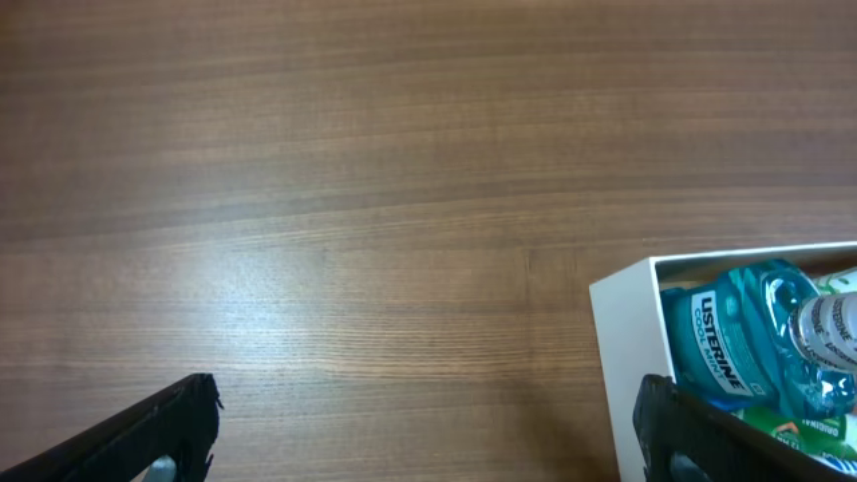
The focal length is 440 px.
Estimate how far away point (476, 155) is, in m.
0.375
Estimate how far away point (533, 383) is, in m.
0.323
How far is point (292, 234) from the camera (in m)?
0.360
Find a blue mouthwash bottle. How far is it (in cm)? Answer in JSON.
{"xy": [763, 335], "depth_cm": 20.2}
